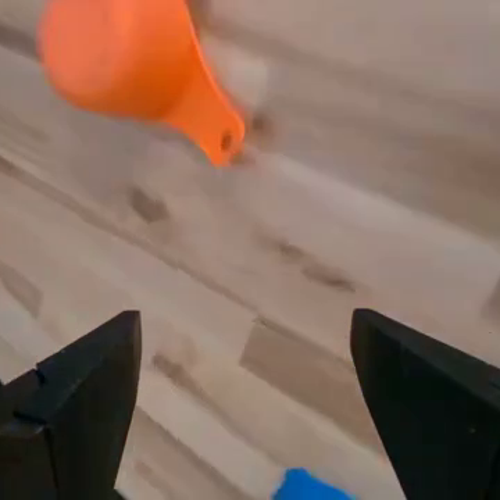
If you counted objects on each side of the photo's vertical midline, which side's count, right or left, would include the orange measuring cup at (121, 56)? -> left
When the orange measuring cup is dragged toward the photo's centre, which side of it leads, right or left? -> right
